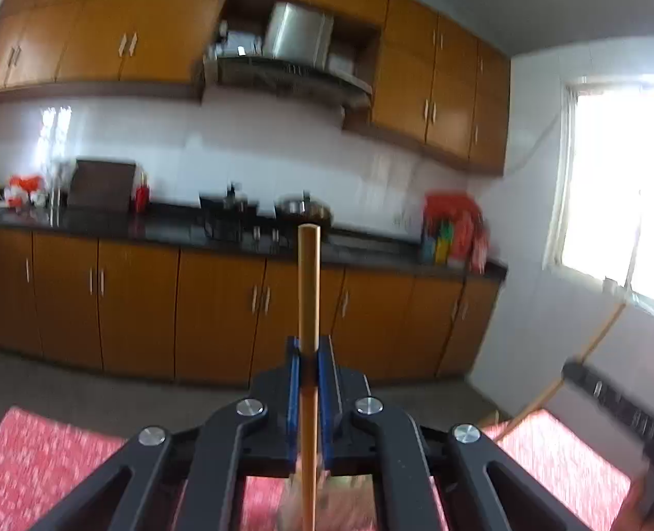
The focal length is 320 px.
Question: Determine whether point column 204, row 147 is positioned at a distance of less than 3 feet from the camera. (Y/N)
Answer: N

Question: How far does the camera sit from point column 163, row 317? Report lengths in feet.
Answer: 4.2 feet

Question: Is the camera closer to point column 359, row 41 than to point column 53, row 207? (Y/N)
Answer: N

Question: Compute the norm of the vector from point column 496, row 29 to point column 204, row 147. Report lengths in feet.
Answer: 7.3 feet

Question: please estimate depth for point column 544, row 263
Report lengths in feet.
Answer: 5.3 feet

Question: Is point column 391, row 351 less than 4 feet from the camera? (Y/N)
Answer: N

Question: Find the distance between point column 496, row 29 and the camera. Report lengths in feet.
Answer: 5.2 feet

